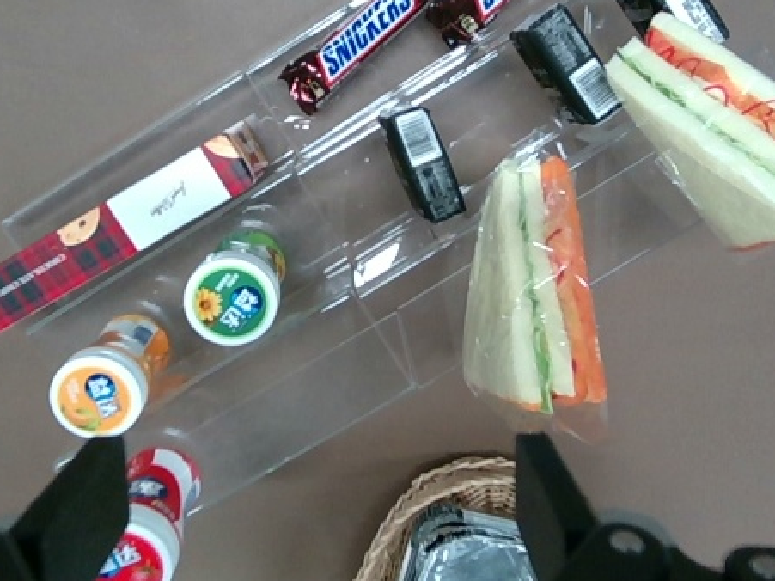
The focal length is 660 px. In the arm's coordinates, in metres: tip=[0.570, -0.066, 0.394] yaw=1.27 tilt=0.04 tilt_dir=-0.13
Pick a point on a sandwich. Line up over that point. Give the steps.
Sandwich: pixel (767, 169)
Spot straight below the gripper: (355, 197)
Error right in the image: about 0.206 m
Error up in the image: about 0.042 m
Image right, in the arm's axes = (cos(yaw), sin(yaw)) = (cos(1.27), sin(1.27)) = (0.296, 0.955)
Image up, in the arm's axes = (-sin(yaw), cos(yaw)) = (-0.955, 0.296)
Move = error right * image right + error up * image up = 0.206 * (0.296, 0.955) + 0.042 * (-0.955, 0.296) = (0.021, 0.209) m
Goal = tip + move = (0.570, -0.066) + (0.021, 0.209) = (0.591, 0.143) m
Length of the move = sqrt(0.021^2 + 0.209^2) = 0.210 m
Lined up to begin with (within 0.02 m)? 0.210 >= 0.02, so no
